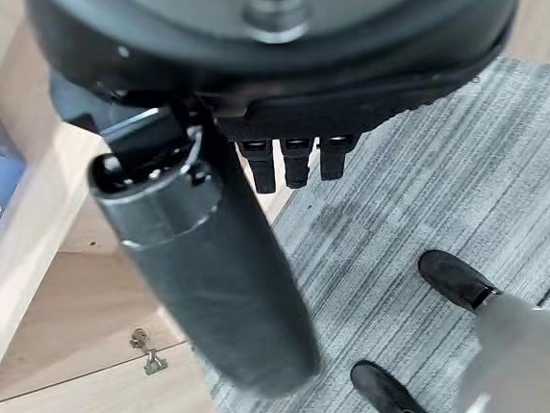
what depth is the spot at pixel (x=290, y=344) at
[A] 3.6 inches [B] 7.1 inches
[A]

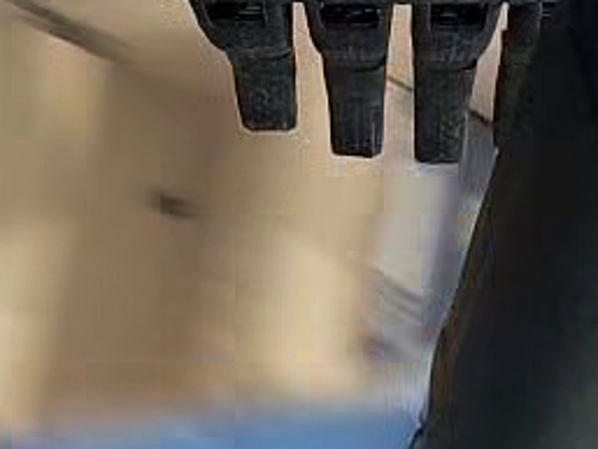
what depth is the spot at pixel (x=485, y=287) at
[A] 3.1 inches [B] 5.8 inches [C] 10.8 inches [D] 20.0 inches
[A]

